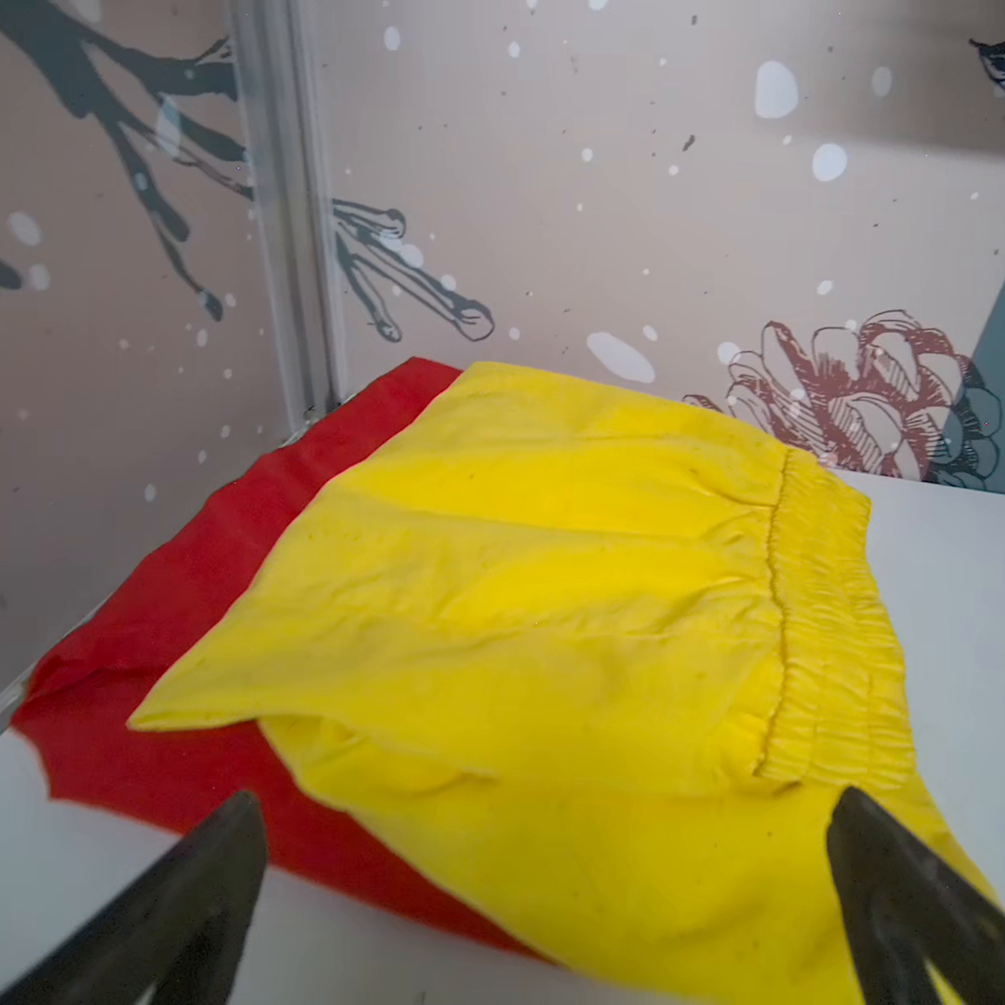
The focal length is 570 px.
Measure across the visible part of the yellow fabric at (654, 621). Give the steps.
True size: about 25.0 cm
Endpoints: (491, 916), (759, 432)
Size in the image = sqrt((759 - 491)^2 + (916 - 432)^2) = 553 px
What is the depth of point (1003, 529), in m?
0.408
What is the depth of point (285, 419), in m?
0.511
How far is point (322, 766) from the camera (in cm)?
17.9
